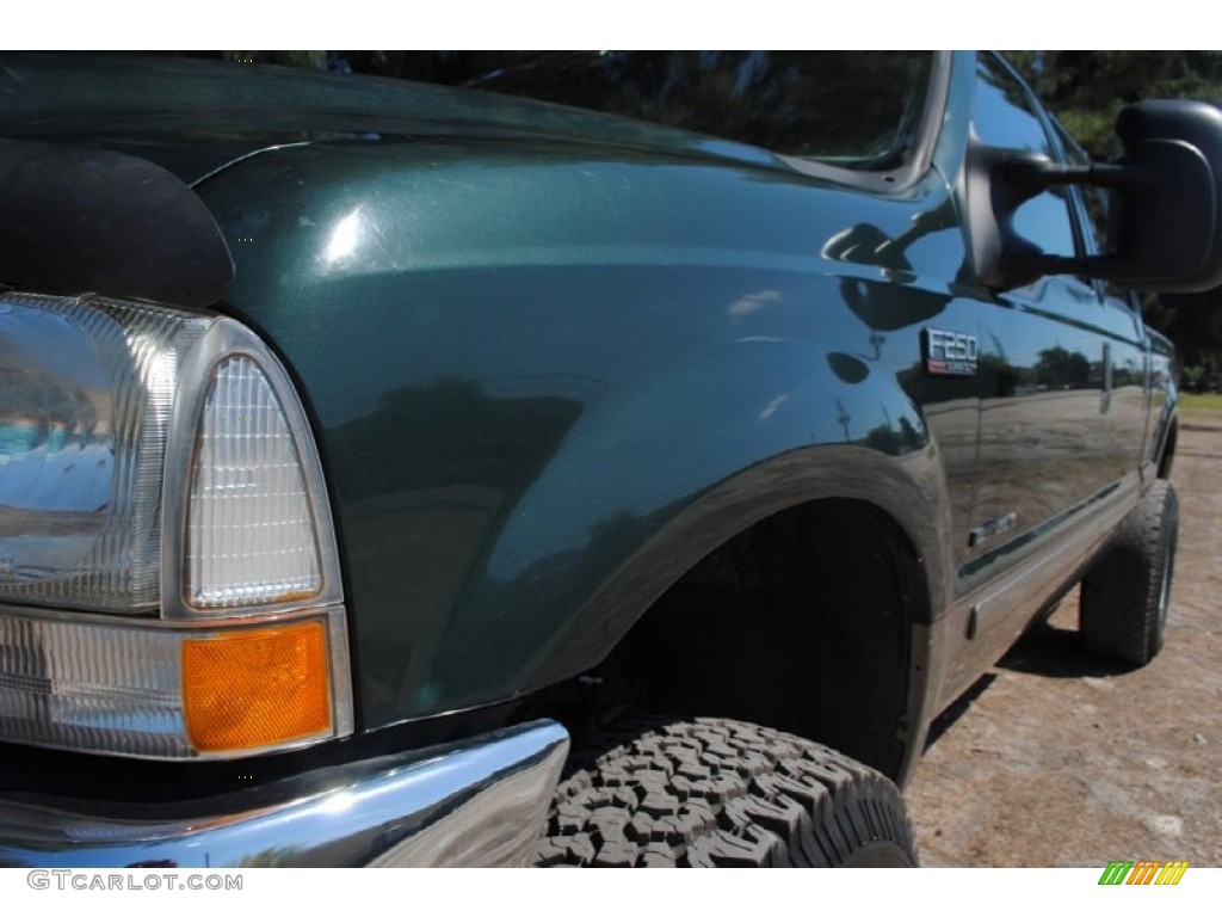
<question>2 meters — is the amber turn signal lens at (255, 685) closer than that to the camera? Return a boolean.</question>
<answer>True</answer>
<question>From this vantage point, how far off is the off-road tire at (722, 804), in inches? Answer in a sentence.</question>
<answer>Along the camera's viewing axis, the off-road tire at (722, 804) is 62 inches out.</answer>
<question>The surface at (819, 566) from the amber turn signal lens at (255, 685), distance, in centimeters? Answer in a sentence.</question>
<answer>The vector from the surface at (819, 566) to the amber turn signal lens at (255, 685) has a length of 79 centimeters.</answer>
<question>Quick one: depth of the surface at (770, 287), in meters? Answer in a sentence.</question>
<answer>In camera coordinates, the surface at (770, 287) has a depth of 1.66 meters.</answer>
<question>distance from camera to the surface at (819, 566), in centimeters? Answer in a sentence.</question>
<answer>The distance from the camera to the surface at (819, 566) is 192 centimeters.</answer>
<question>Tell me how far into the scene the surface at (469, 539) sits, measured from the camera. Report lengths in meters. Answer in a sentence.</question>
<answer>The distance from the camera to the surface at (469, 539) is 1.38 meters.</answer>
